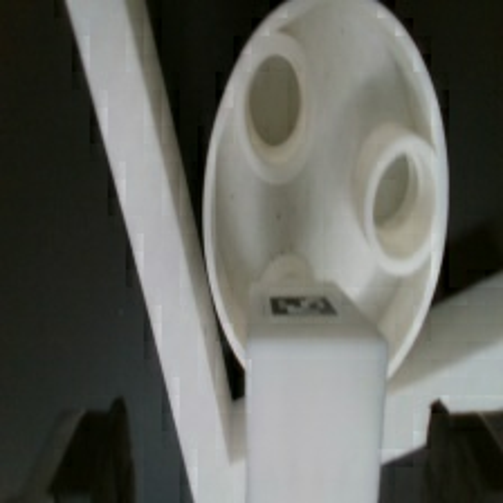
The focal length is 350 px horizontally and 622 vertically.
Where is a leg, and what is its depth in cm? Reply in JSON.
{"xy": [315, 416], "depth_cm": 9.0}
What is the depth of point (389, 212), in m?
0.170
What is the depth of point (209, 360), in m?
0.158
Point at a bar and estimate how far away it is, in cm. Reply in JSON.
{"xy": [158, 225], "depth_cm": 14.5}
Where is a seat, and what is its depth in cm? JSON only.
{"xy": [315, 180], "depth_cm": 16.5}
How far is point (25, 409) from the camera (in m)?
0.195
